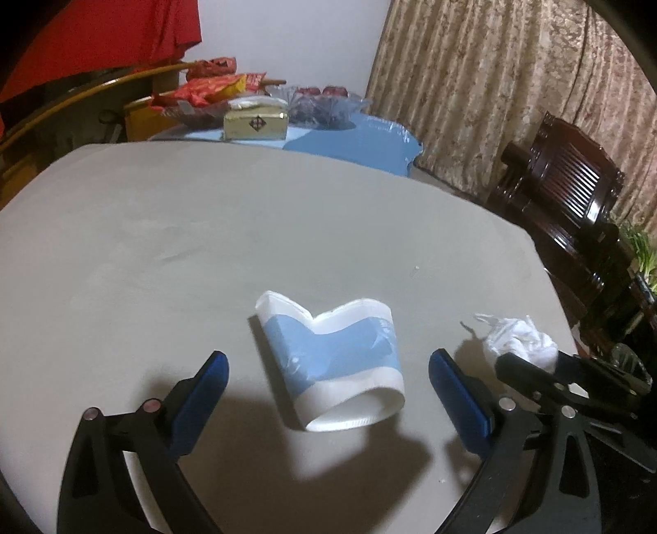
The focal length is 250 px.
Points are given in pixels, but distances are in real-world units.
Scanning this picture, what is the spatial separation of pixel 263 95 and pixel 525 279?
2.100ft

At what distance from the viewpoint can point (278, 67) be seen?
4.076 feet

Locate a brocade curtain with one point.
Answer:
(513,90)

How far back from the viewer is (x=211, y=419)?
0.364ft

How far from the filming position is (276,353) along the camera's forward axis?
114 millimetres

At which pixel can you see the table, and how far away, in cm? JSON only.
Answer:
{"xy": [205, 230], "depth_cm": 21.1}

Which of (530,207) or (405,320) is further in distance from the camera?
(530,207)

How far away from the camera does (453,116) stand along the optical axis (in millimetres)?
1486

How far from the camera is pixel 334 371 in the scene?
0.099m

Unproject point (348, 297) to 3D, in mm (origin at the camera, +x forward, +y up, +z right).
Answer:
(184, -13, 14)

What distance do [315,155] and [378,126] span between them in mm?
414

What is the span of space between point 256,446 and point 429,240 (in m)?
0.243

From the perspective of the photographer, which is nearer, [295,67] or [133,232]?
[133,232]

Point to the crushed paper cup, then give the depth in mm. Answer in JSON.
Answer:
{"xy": [332, 365], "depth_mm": 104}

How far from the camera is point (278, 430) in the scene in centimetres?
11.5

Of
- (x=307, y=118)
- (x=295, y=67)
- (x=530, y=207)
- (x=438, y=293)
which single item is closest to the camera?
(x=438, y=293)

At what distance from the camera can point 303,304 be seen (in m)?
0.174

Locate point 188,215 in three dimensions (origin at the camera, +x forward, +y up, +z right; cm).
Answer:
(22.3, 6.6, -14.3)

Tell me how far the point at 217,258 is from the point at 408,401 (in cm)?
17.5

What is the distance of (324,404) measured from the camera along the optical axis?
92 mm
